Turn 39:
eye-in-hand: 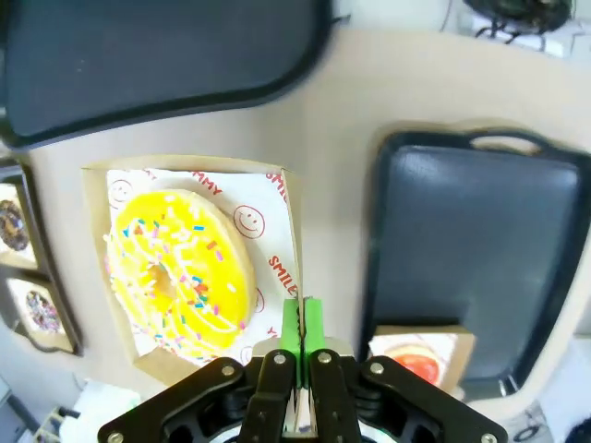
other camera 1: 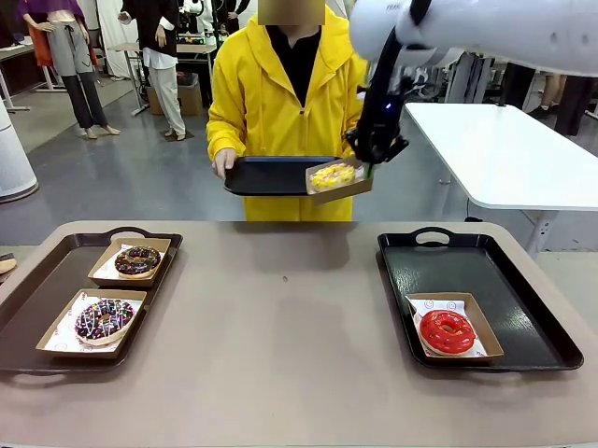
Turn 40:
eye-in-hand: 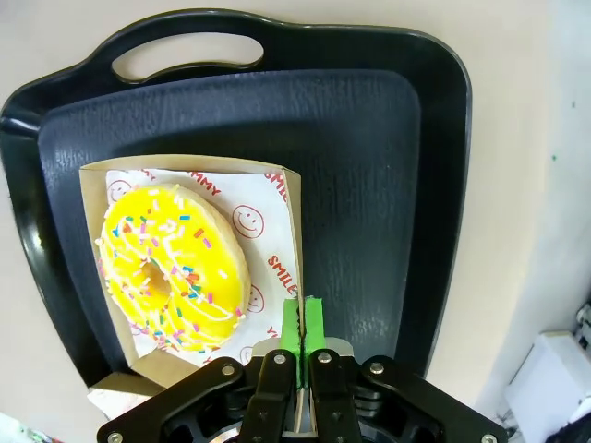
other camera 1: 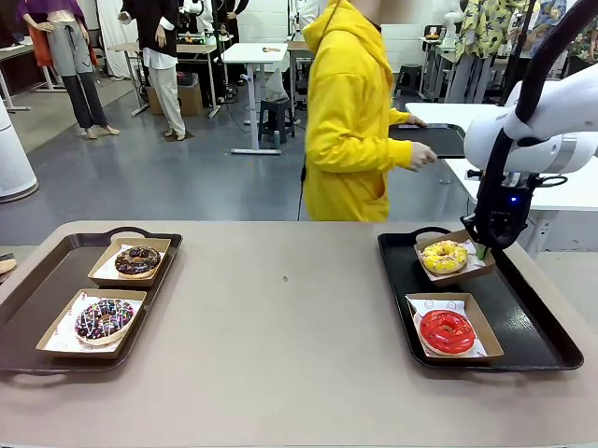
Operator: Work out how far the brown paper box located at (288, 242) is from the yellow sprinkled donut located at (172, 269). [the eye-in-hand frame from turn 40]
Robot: Around 0.056 m.
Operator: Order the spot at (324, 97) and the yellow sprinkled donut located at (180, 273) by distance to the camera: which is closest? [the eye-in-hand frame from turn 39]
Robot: I'd say the yellow sprinkled donut located at (180, 273).
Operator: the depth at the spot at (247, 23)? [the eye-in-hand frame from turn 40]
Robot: I'd estimate 0.131 m.
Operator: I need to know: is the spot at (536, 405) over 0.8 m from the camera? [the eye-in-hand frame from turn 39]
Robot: yes
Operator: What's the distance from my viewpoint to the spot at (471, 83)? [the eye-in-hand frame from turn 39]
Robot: It's about 0.288 m away.
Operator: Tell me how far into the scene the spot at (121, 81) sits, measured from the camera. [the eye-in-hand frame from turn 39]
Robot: Maybe 0.327 m.
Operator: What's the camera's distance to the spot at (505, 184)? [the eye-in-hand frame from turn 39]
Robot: Its depth is about 0.320 m.
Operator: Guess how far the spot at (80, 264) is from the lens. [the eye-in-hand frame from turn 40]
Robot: Depth: 0.216 m.
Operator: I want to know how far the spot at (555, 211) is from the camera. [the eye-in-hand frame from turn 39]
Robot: Estimated at 0.322 m.
